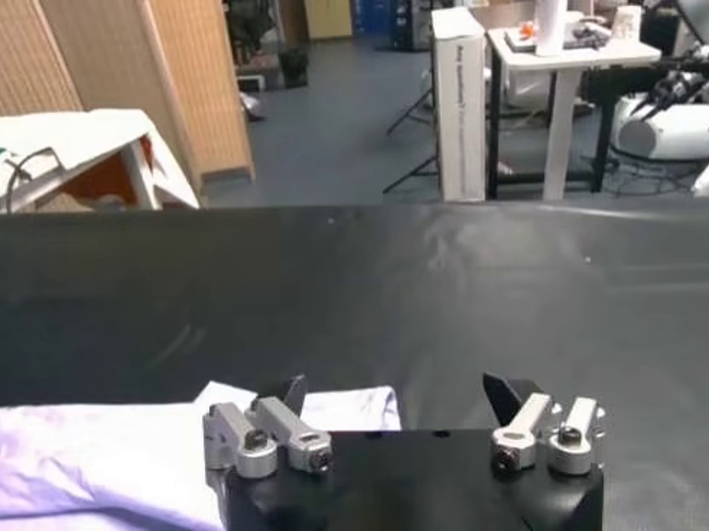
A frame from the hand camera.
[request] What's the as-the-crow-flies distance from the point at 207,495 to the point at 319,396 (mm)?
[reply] 98 millimetres
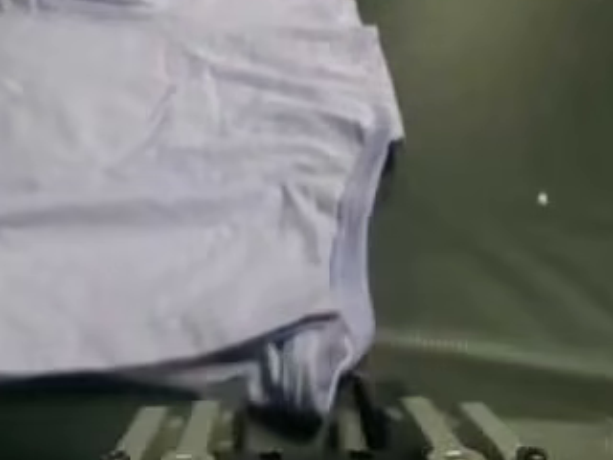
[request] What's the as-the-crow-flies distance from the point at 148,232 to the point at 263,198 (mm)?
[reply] 59 millimetres
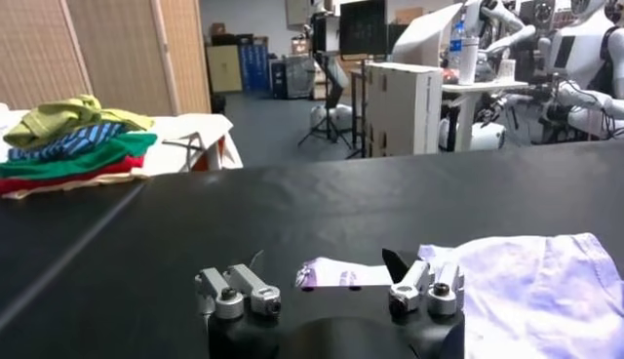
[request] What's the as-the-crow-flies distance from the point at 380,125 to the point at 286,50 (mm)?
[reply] 5574 millimetres
